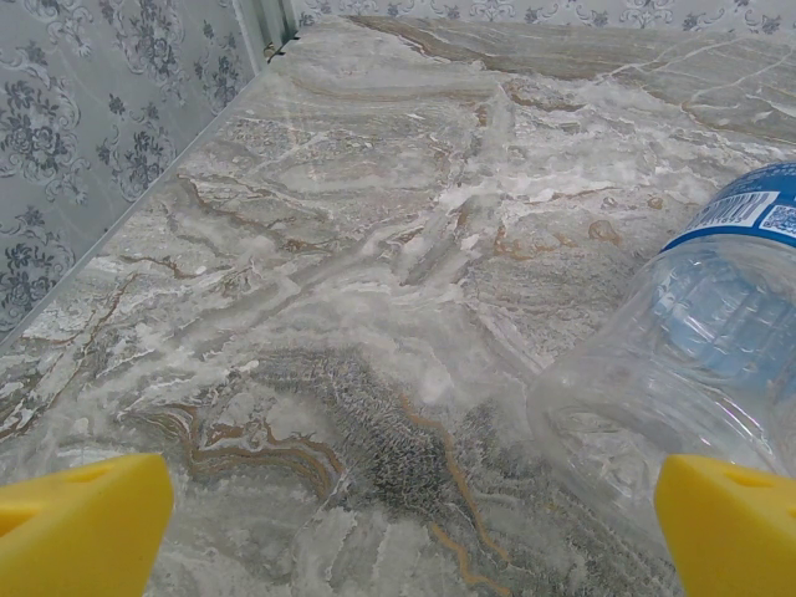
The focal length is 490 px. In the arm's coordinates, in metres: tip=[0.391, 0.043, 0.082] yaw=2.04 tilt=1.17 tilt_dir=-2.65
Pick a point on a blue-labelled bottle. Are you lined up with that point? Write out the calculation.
Blue-labelled bottle: pixel (697, 361)
Going straight down, the gripper lands at: (424, 567)
Offset right in the picture ≈ 0.092 m
Offset up in the picture ≈ 0.056 m
Picture right, in the arm's axes = (cos(yaw), sin(yaw)) = (cos(2.04), sin(2.04)) = (-0.452, 0.892)
Picture up, in the arm's axes = (-sin(yaw), cos(yaw)) = (-0.892, -0.452)
Move = offset right * picture right + offset up * picture up = 0.092 * (-0.452, 0.892) + 0.056 * (-0.892, -0.452) = (-0.092, 0.057) m
New position = tip + move = (0.391, 0.043) + (-0.092, 0.057) = (0.299, 0.100) m
Distance to move = sqrt((-0.092)^2 + 0.057^2) = 0.108 m
Lined up (within 0.02 m)? 0.108 >= 0.02, so no
